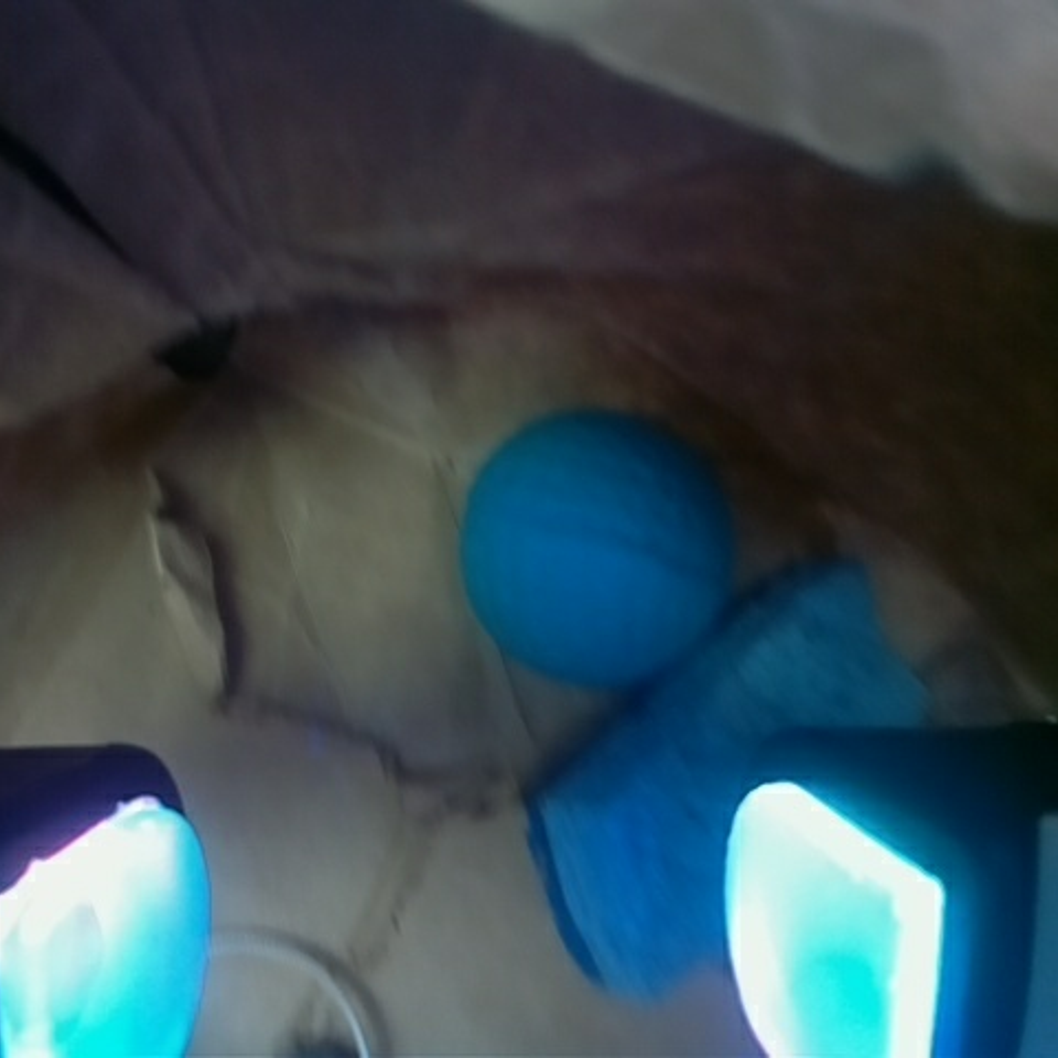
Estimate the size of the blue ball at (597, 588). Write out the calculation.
Actual span ~ 4.0 cm
Endpoints: (597, 411), (597, 686)
Span in the image = 686 - 411 = 275 px
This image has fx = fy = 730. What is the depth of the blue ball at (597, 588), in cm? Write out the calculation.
Depth = focal length * actual span / span in the image = 730 * 4.0 / 275 = 10.6 cm
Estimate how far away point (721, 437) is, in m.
0.12
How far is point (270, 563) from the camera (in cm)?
11.9
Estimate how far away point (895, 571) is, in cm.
11.6
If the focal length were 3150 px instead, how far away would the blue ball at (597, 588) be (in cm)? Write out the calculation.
Depth = focal length * actual span / span in the image = 3150 * 4.0 / 275 = 45.8 cm
